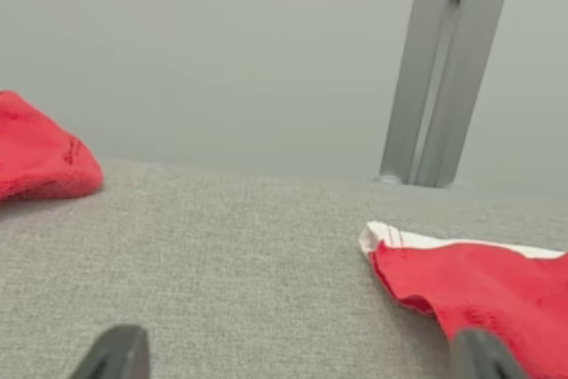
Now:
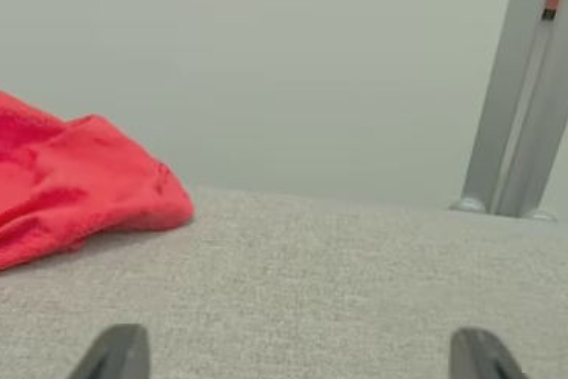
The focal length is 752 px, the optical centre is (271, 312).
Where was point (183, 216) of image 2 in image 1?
[93, 185]
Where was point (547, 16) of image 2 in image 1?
out of view
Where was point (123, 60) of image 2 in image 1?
[41, 42]
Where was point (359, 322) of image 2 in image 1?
[257, 277]
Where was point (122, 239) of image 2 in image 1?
[31, 206]
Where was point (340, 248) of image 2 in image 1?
[244, 213]
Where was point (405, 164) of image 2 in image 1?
[323, 142]
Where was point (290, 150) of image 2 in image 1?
[210, 130]
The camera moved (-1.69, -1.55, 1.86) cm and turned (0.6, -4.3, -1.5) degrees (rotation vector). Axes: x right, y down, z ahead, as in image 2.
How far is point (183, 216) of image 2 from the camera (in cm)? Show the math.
In image 1: (93, 185)
Lens distortion: small
Without the rotation = (93, 185) rotated by (-0.6, 4.3, 1.5) degrees = (155, 191)
Disparity in x = 155 - 183 = -28 px
Pixels from centre = 155 - 271 = -116 px
Depth = (focal length · move right - pixels from centre · move ahead) / disparity = (752 · (-1.69) - (-116) · 1.86) / (-28) = (-1270.88 - (-215.76)) / (-28) = -1055.12 / (-28) = 37.7 cm
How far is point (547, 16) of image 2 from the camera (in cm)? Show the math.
In image 1: out of view, so can't triangulate
Depth ≈ 63.7 cm
